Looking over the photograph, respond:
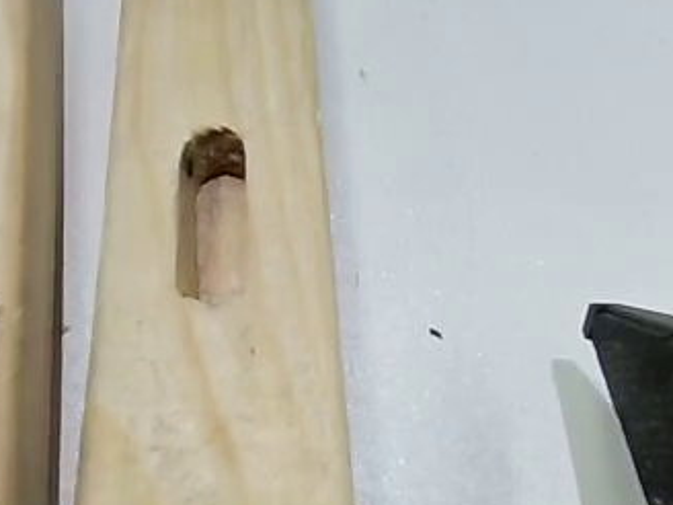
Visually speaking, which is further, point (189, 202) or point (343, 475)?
point (189, 202)

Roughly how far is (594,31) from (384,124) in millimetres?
54

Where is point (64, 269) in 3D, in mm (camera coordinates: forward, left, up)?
(115, 52, -3)

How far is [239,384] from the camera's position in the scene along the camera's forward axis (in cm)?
8.3

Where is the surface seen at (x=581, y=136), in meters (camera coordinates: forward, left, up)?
(0.134, -0.051, 0.024)

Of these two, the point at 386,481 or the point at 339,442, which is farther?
the point at 386,481

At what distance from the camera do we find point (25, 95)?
109 mm

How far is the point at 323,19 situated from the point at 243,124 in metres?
0.050

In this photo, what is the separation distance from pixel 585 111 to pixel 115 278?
102 millimetres

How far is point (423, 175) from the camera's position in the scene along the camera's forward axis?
12.7 cm

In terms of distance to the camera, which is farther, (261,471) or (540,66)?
(540,66)

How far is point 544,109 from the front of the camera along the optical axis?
0.135 metres

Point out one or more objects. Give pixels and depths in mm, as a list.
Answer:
- outer slotted leg [226,261]: 102 mm

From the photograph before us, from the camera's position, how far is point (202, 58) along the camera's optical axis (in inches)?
4.39

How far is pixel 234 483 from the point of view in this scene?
7.8 cm

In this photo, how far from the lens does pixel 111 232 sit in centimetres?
9.7

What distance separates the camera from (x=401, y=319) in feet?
0.379

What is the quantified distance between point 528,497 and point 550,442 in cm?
1.0
